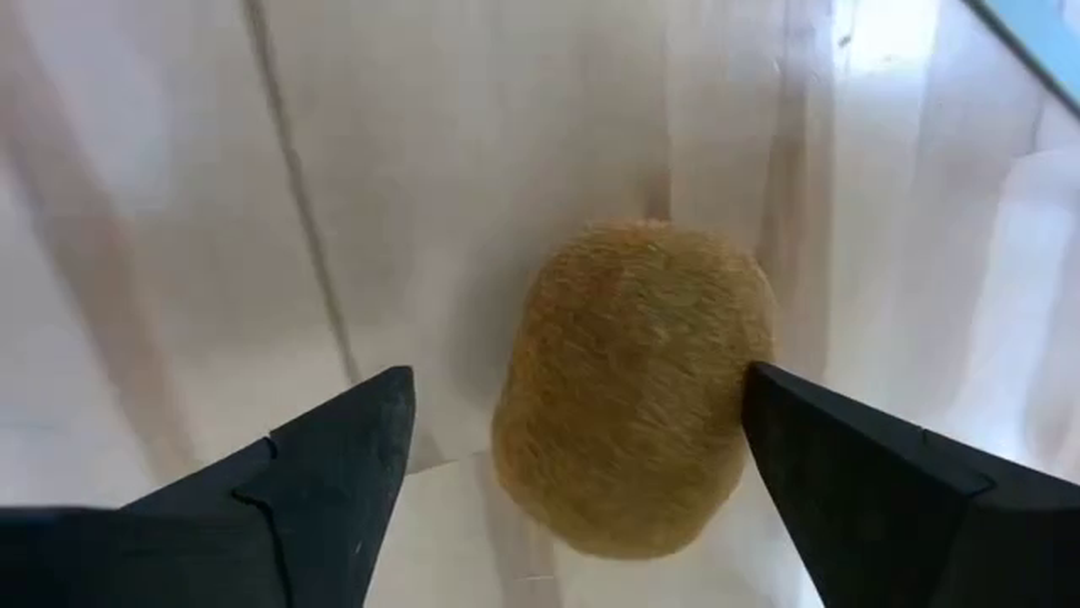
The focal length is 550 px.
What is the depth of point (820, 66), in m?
0.13
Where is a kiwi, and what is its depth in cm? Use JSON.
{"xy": [630, 387], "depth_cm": 10.1}
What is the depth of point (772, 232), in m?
0.14
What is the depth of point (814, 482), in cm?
8.3
